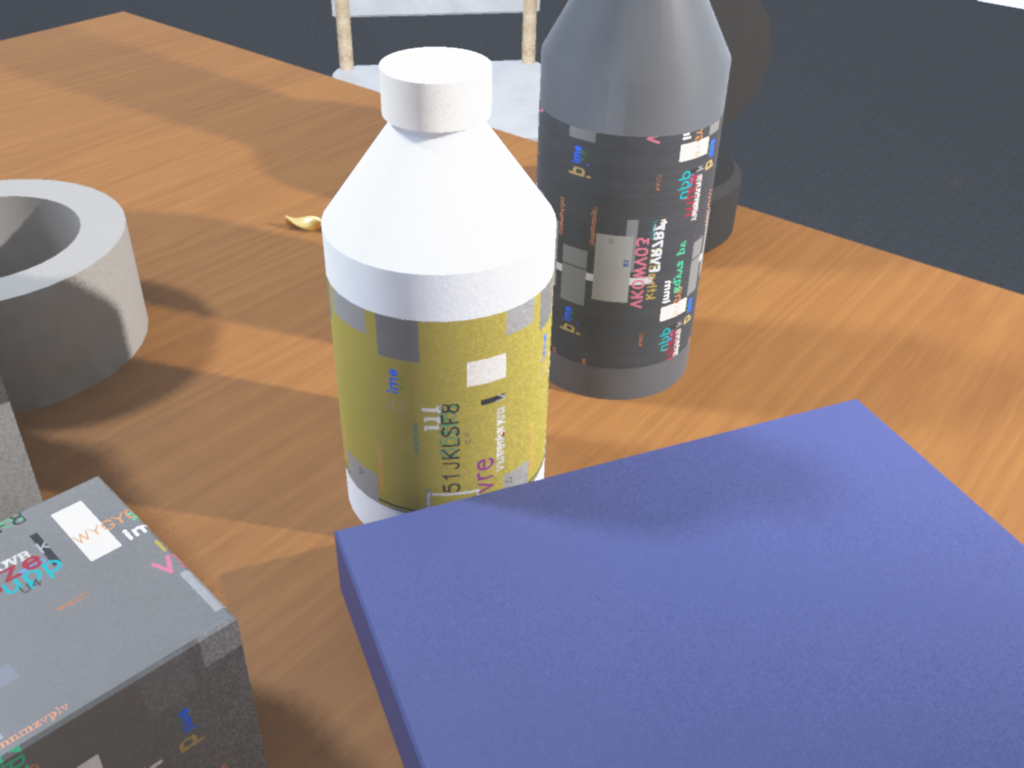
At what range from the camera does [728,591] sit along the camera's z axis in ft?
0.917

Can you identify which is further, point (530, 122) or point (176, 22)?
point (176, 22)

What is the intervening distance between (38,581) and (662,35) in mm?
239

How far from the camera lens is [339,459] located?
363 millimetres

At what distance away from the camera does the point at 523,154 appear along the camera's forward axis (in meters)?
0.594

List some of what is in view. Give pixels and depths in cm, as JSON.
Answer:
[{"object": "bottle", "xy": [439, 296], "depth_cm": 27.1}]

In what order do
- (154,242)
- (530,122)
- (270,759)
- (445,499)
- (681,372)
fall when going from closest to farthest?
(270,759) → (445,499) → (681,372) → (154,242) → (530,122)

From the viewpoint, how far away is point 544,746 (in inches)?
9.38

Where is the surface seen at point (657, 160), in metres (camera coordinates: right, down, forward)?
(0.049, -0.075, 0.338)

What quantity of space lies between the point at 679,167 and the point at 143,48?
1.788 ft

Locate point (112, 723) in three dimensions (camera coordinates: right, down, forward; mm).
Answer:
(-81, 69, 204)

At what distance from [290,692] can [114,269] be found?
19.6 cm

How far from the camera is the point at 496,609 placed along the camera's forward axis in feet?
0.894

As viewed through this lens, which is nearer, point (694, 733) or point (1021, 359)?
point (694, 733)

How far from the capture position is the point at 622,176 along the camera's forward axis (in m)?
0.341

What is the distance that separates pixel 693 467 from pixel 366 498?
106 mm

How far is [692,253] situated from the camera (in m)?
0.371

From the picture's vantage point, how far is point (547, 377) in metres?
0.320
